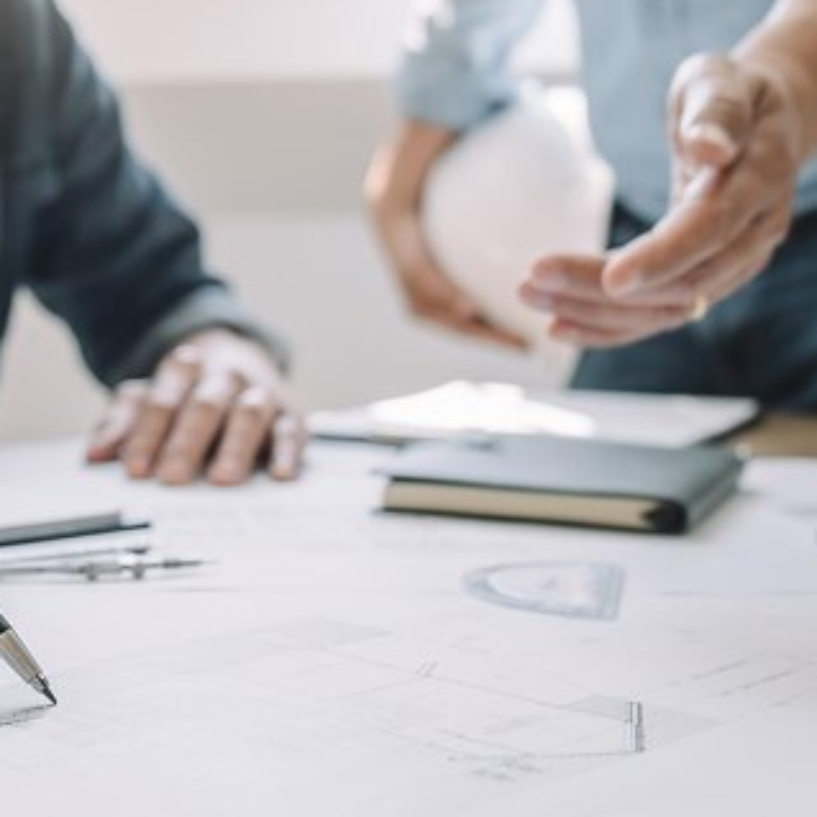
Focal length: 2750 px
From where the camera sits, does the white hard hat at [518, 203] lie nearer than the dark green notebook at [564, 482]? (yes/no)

No.

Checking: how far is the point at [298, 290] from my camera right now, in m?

2.571 m.

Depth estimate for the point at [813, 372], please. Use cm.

183.7 cm.

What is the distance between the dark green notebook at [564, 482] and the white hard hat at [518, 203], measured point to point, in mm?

629 mm.

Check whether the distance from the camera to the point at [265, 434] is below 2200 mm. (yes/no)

Yes.

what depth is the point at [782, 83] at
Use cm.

147.3 cm.

